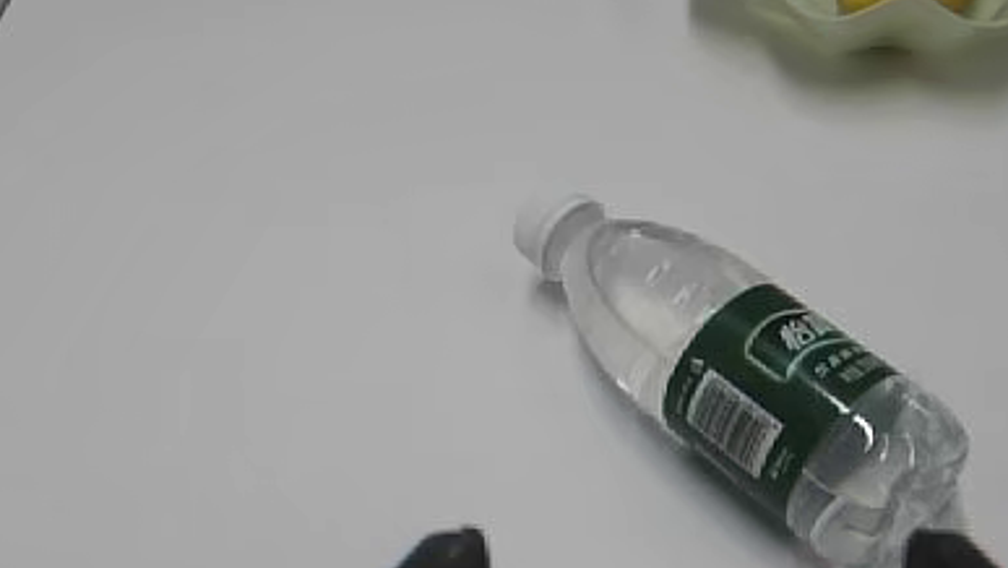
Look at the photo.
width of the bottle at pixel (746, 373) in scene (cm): 5.7
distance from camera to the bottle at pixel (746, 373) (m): 0.384
